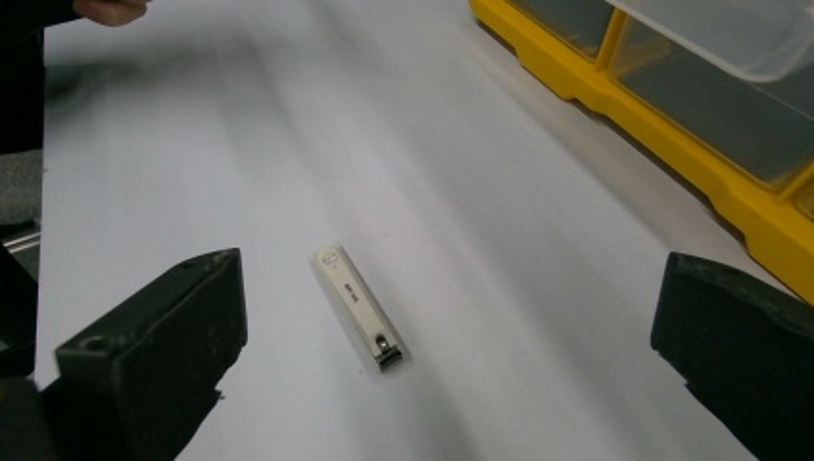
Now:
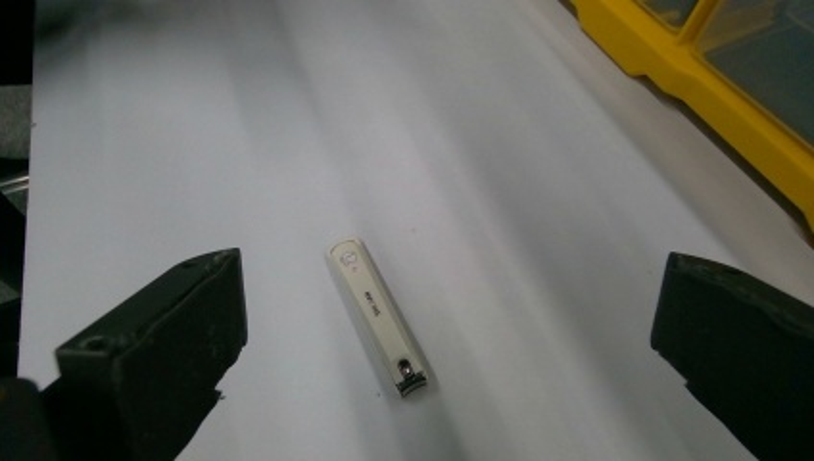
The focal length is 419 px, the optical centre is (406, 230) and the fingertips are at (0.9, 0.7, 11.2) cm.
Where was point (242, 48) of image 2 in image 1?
[232, 97]
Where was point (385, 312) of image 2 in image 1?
[363, 299]
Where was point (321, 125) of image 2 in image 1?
[303, 156]
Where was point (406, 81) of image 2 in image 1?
[375, 116]
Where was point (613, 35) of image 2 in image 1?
[546, 68]
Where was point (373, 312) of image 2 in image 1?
[352, 299]
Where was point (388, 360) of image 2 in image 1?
[367, 336]
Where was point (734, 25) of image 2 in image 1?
[639, 55]
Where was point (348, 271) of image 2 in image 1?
[329, 269]
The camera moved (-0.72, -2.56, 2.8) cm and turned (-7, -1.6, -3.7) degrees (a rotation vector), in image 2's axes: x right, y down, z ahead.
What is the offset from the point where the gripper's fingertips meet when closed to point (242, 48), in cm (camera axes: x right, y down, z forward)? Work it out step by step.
Match in image 1: (232, 97)
Lens distortion: small
Corrected for the turn = (232, 97) rotated by (7, 1.6, 3.7) degrees = (248, 29)
Parallax in y = 29 − 48 = -19 px
Pixels from centre = 29 − 230 = -201 px
Depth = (focal length × move down − pixels from centre × move ahead) / parallax = (419 × (-2.56) − (-201) × 2.8) / (-19) = (-1072.64 − (-562.8)) / (-19) = -509.84 / (-19) = 26.8 cm
Right of the camera = (x − centre x) × depth / focal length = (242 − 406) × 26.8 / 419 = -10.5 cm
Down from the camera = (y − centre y) × depth / focal length = (48 − 230) × 26.8 / 419 = -11.6 cm
Offset = (right, down, depth) − fingertips = (-10.5, -11.6, 26.8) − (0.9, 0.7, 11.2) = (-11.4, -12.3, 15.6) cm
Would closing now pinch that exact spot? no
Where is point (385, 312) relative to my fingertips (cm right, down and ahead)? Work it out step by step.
Match in image 1: (363, 299)
Lens distortion: small
Corrected for the turn = (363, 299) rotated by (7, 1.6, 3.7) degrees = (373, 245)
Parallax in y = 245 − 312 = -67 px
Pixels from centre = 245 − 230 = 15 px
Depth = (focal length × move down − pixels from centre × move ahead) / parallax = (419 × (-2.56) − 15 × 2.8) / (-67) = (-1072.64 − 42) / (-67) = -1114.64 / (-67) = 16.6 cm
Right of the camera = (x − centre x) × depth / focal length = (385 − 406) × 16.6 / 419 = -0.8 cm
Down from the camera = (y − centre y) × depth / focal length = (312 − 230) × 16.6 / 419 = 3.2 cm
Offset = (right, down, depth) − fingertips = (-0.8, 3.2, 16.6) − (0.9, 0.7, 11.2) = (-1.7, 2.5, 5.4) cm
Would closing now pinch that exact spot? no
